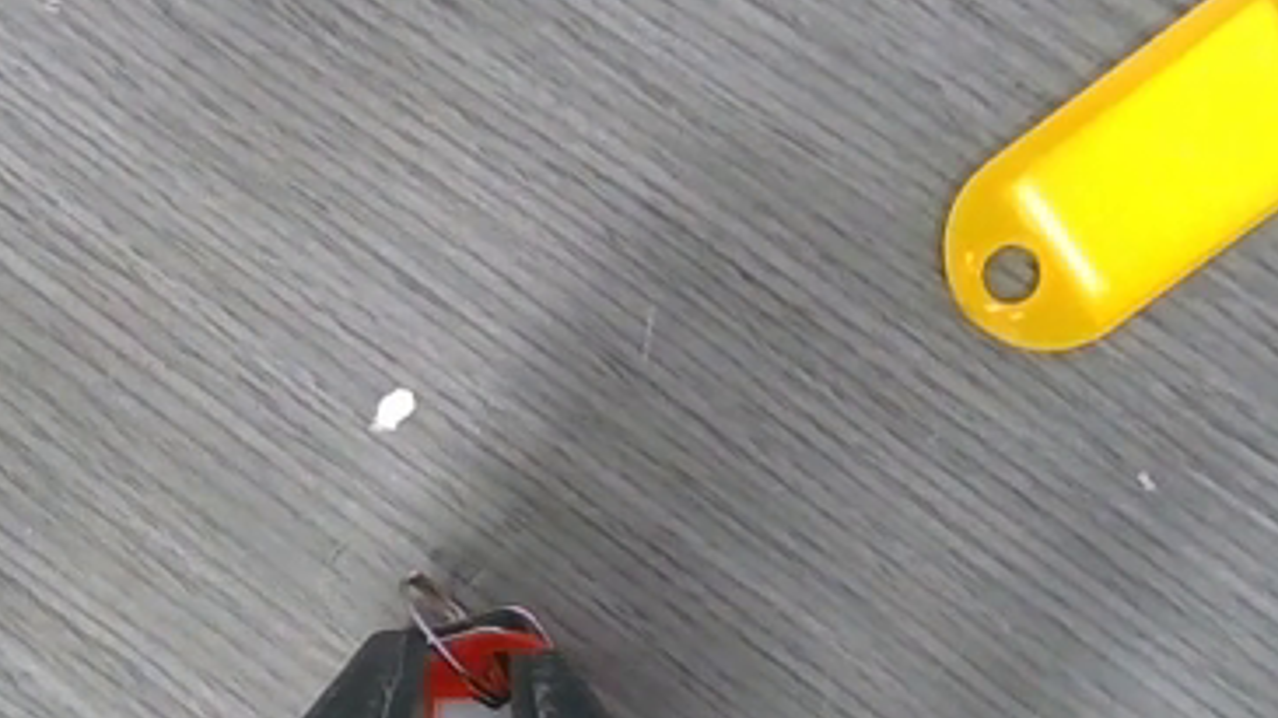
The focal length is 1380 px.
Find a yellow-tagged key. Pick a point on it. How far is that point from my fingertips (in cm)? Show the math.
Where the fingertips would meet: at (459, 686), depth ≈ 14.9 cm
Yellow-tagged key: at (1216, 120), depth ≈ 13.8 cm
Forward = object depth - fingertip depth = 13.8 - 14.9 = -1.1 cm
Right of the fingertips ≈ 7.7 cm
Down from the fingertips ≈ -5.8 cm
Straight-line distance = sqrt(forward^2 + right^2 + down^2) = sqrt((-1.1)^2 + 7.7^2 + (-5.8)^2) = 9.7 cm
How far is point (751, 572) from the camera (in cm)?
15.1
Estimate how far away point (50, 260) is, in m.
0.159
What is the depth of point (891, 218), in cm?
14.6
